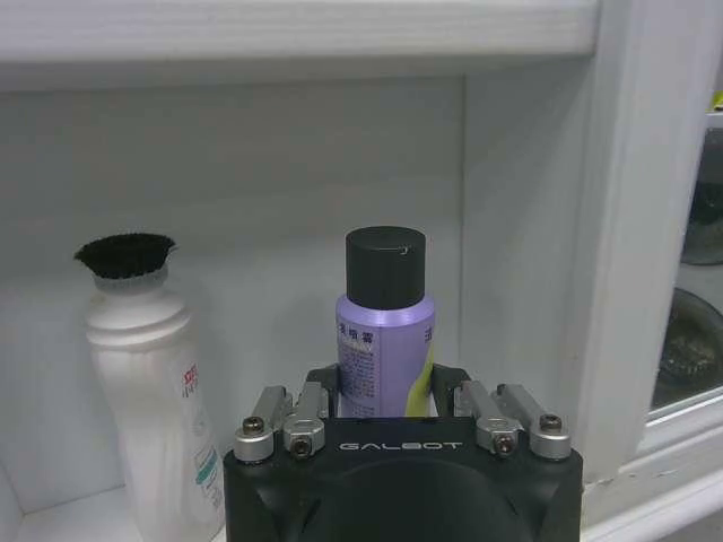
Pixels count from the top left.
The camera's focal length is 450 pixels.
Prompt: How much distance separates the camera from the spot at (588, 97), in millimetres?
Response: 181

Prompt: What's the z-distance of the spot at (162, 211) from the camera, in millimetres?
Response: 230

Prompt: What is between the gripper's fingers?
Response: A purple bottle

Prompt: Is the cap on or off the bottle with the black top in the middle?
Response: The black cap is on the bottle.

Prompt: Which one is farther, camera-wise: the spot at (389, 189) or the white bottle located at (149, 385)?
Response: spot at (389, 189)

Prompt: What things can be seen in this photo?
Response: There is a white bottle with black bristles on top, a purple bottle with a black cap, a black and silver gripper, and white shelving.

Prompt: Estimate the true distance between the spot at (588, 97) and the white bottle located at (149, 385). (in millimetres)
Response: 221

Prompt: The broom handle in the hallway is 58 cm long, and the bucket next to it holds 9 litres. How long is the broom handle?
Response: 58 cm

